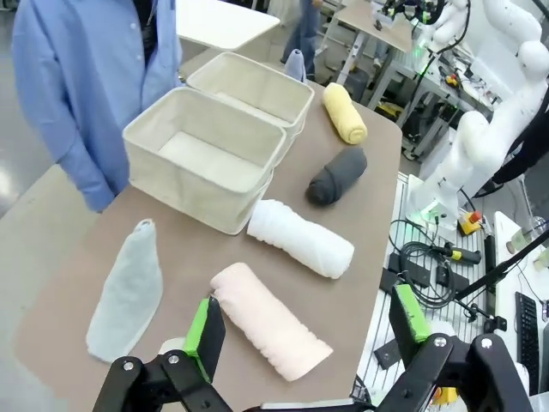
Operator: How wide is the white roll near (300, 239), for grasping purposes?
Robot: 7.7 cm
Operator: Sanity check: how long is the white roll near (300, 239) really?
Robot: 21.0 cm
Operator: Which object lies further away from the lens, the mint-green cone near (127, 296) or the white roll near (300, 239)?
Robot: The white roll
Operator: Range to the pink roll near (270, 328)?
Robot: 46.8 cm
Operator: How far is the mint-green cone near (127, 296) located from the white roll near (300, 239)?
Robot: 32.4 cm
